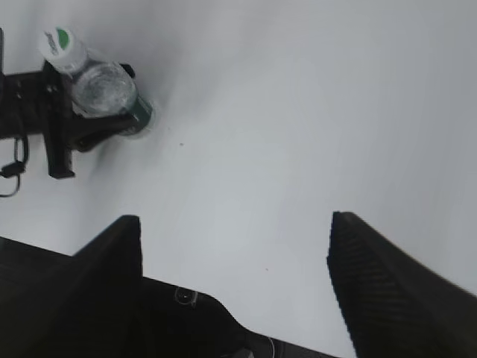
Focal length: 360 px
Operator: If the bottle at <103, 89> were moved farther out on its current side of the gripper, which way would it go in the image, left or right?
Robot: left
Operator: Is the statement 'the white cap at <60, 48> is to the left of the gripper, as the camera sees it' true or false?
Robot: true
